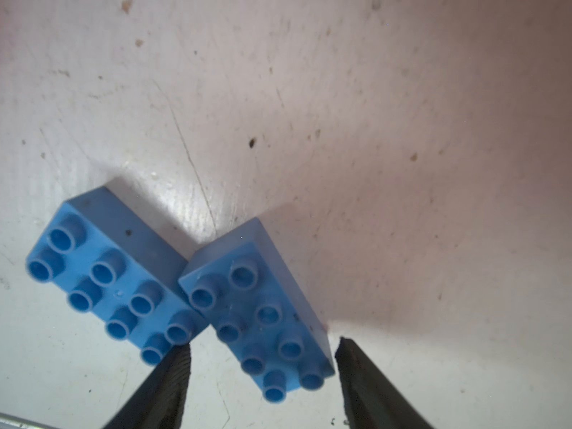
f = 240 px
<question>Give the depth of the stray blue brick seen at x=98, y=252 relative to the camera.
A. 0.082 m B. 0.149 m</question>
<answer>A.</answer>
